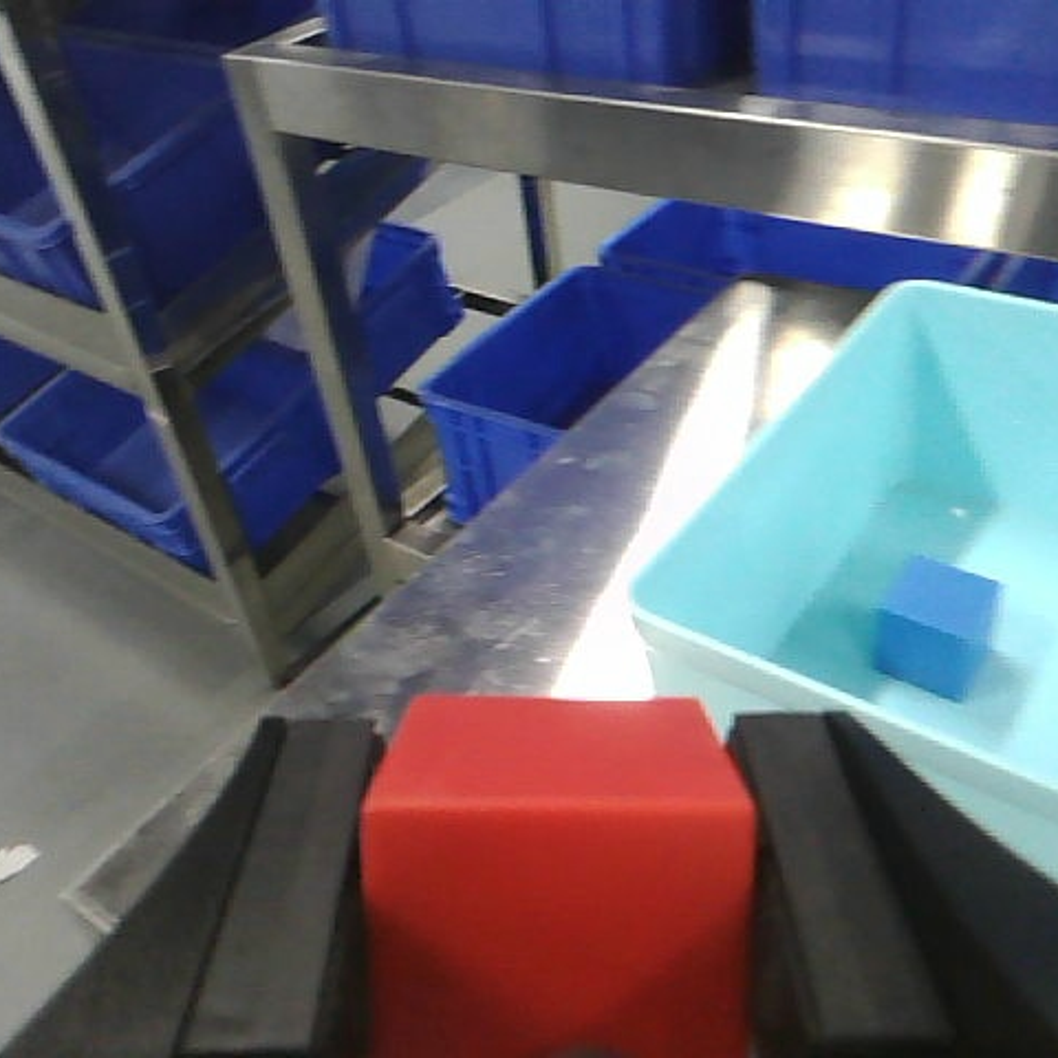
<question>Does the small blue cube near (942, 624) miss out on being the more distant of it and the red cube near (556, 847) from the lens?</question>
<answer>no</answer>
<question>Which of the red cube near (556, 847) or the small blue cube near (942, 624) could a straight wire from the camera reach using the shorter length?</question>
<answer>the red cube</answer>
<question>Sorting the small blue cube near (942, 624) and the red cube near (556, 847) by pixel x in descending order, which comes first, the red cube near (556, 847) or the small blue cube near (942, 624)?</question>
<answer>the small blue cube</answer>
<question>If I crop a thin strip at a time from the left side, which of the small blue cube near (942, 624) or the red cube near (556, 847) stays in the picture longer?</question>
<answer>the small blue cube</answer>
